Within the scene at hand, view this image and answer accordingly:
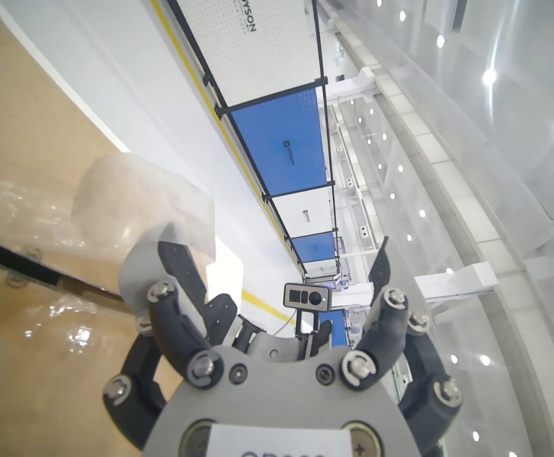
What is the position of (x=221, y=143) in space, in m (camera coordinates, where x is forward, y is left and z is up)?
(2.193, 0.656, 0.910)

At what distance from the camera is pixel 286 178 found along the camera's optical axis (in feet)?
10.223

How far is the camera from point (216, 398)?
52 millimetres

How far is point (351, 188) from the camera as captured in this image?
735.3 centimetres

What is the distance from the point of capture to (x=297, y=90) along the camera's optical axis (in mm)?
2064

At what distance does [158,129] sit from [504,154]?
6.561 meters

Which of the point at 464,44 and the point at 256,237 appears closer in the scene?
the point at 256,237

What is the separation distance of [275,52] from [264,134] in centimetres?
83.8

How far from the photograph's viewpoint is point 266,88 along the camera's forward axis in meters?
2.034

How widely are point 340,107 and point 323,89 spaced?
7127mm

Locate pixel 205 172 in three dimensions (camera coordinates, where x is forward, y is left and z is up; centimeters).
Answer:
(179.1, 67.9, 49.3)

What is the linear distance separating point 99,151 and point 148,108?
1.449 metres

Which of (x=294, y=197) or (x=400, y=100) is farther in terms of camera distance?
(x=400, y=100)

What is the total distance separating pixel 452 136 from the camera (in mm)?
5351

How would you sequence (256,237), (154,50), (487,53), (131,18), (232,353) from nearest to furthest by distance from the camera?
1. (232,353)
2. (131,18)
3. (154,50)
4. (256,237)
5. (487,53)

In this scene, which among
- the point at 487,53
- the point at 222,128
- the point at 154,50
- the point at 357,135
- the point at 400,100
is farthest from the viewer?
the point at 357,135

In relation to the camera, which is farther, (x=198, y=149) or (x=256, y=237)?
(x=256, y=237)

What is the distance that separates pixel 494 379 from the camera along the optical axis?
14.314ft

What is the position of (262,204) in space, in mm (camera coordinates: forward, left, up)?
(3339, 335, 398)

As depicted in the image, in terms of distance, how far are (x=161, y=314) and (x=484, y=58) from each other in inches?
272.67

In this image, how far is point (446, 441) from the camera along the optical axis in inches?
205.43

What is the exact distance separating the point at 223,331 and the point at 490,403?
25.400 feet

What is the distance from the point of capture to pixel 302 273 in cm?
634.6
